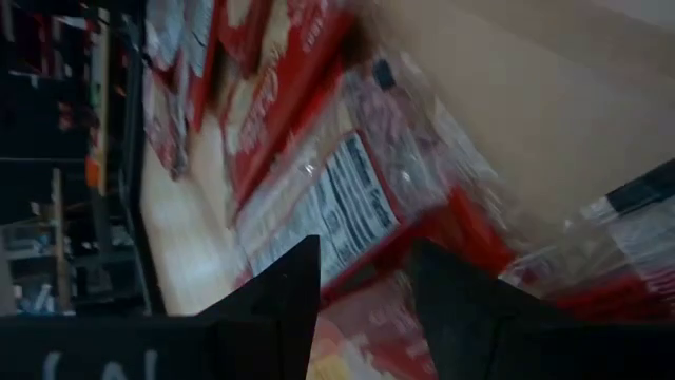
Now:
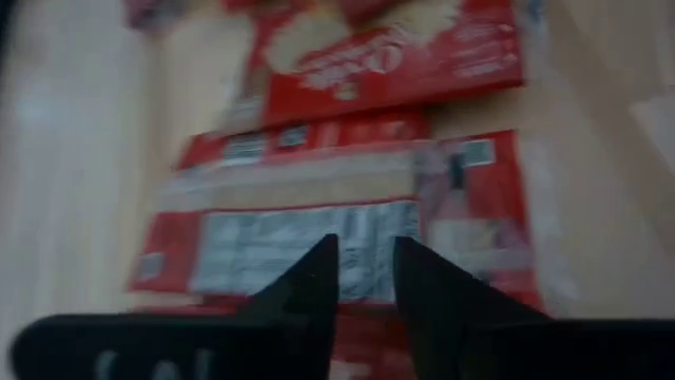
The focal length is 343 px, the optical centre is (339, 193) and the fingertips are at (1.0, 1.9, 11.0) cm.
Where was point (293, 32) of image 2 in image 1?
[233, 114]
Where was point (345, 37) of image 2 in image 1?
[254, 91]
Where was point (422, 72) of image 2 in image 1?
[292, 74]
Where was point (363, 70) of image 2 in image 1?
[266, 108]
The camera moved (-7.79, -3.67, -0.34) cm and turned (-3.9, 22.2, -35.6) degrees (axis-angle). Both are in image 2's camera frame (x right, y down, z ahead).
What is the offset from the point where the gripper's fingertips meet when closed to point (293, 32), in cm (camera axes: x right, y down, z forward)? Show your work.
In image 1: (233, 114)
Lens distortion: small
With the camera's turn undone = (233, 114) rotated by (3.9, -22.2, 35.6) degrees = (160, -30)
Parallax in x = 160 - 293 = -133 px
Pixels from centre = 160 - 339 = -179 px
Depth = (focal length · move right - pixels from centre · move ahead) / parallax = (343 · (-7.79) - (-179) · (-0.34)) / (-133) = (-2671.97 - 60.86) / (-133) = -2732.83 / (-133) = 20.5 cm
Right of the camera = (x - centre x) · depth / focal length = (293 - 339) · 20.5 / 343 = -2.7 cm
Down from the camera = (y - centre y) · depth / focal length = (32 - 193) · 20.5 / 343 = -9.6 cm
Offset = (right, down, depth) - fingertips = (-2.7, -9.6, 20.5) - (1.0, 1.9, 11.0) = (-3.7, -11.5, 9.5) cm
If I closed now, would that point be between the fingertips? no
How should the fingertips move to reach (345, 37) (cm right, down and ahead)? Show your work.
In image 1: (254, 91)
Lens distortion: small
With the camera's turn undone = (254, 91) rotated by (3.9, -22.2, 35.6) degrees = (200, -32)
Parallax in x = 200 - 345 = -145 px
Pixels from centre = 200 - 339 = -139 px
Depth = (focal length · move right - pixels from centre · move ahead) / parallax = (343 · (-7.79) - (-139) · (-0.34)) / (-145) = (-2671.97 - 47.26) / (-145) = -2719.23 / (-145) = 18.8 cm
Right of the camera = (x - centre x) · depth / focal length = (345 - 339) · 18.8 / 343 = 0.3 cm
Down from the camera = (y - centre y) · depth / focal length = (37 - 193) · 18.8 / 343 = -8.6 cm
Offset = (right, down, depth) - fingertips = (0.3, -8.6, 18.8) - (1.0, 1.9, 11.0) = (-0.7, -10.5, 7.8) cm
If I closed now, would that point be between the fingertips? no
